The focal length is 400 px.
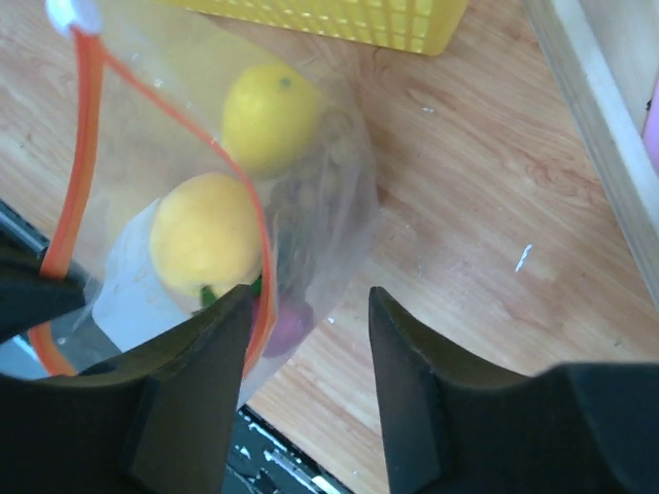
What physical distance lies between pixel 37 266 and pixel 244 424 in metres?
0.318

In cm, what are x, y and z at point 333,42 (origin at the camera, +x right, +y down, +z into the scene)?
(0.6, -18.6, 36.7)

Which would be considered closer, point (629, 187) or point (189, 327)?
point (189, 327)

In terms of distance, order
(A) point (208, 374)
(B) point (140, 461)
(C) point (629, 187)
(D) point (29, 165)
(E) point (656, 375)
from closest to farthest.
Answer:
(E) point (656, 375), (B) point (140, 461), (A) point (208, 374), (C) point (629, 187), (D) point (29, 165)

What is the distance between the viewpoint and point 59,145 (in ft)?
1.474

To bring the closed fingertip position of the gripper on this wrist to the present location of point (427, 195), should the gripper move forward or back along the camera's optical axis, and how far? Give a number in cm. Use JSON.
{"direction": "forward", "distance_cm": 21.5}

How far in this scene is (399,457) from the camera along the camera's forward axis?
9.0 cm

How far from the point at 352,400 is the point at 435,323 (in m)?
0.116

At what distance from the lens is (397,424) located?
9.2 cm

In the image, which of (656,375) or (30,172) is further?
(30,172)

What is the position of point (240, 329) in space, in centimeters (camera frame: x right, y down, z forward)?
(-2.7, 2.7, 12.8)

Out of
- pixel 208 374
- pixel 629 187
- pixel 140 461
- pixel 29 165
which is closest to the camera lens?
pixel 140 461

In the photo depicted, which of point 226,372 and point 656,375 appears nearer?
point 656,375

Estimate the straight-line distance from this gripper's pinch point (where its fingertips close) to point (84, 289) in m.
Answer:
0.124

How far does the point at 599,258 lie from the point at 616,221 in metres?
0.033

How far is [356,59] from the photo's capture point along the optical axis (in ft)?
1.193

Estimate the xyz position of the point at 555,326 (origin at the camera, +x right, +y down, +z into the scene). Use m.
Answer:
(0.203, 0.073, 0.352)

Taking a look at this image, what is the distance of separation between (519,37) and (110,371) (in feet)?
1.251

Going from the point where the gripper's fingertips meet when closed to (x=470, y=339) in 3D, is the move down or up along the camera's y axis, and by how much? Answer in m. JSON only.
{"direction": "down", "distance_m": 0.068}

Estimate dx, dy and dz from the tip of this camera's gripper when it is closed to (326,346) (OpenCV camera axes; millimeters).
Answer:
(7, 83, 254)

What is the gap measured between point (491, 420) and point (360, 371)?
1.205 feet

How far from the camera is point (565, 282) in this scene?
34.6 cm

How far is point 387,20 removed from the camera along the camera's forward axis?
0.267 metres

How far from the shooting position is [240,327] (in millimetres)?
128

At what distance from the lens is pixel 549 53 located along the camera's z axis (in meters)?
0.316

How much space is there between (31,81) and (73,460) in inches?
21.31

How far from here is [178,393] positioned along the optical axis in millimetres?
75
